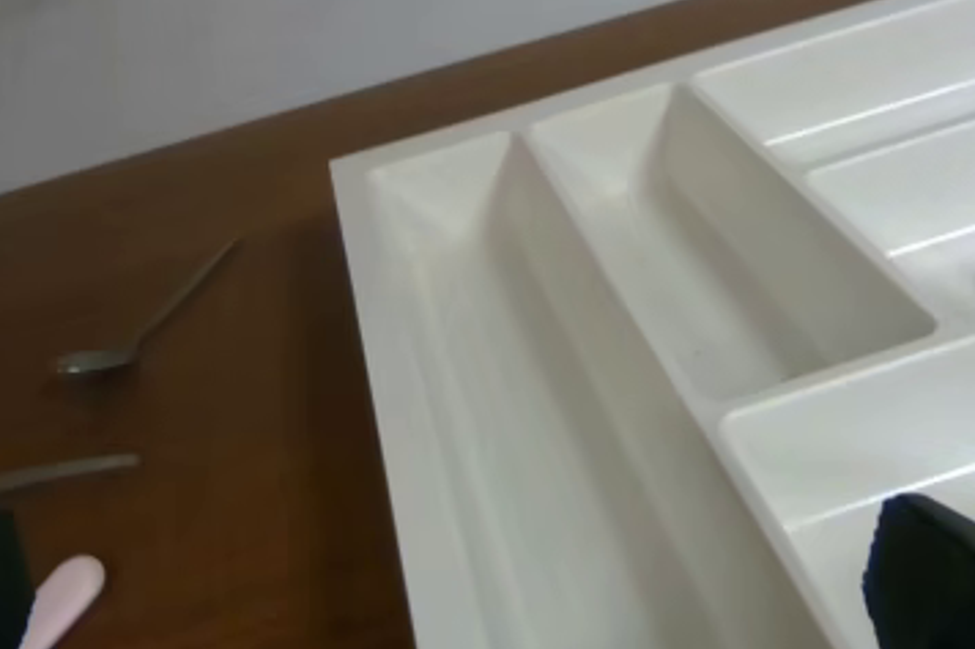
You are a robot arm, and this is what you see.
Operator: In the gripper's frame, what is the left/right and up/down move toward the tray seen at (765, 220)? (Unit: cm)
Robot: right by 12.5 cm and down by 8.1 cm
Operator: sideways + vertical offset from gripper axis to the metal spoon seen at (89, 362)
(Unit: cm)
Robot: left by 17.5 cm and down by 16.9 cm
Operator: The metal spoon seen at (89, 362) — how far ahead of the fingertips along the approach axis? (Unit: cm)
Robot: 28.1 cm
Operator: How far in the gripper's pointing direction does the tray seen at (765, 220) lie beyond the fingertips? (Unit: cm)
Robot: 25.3 cm
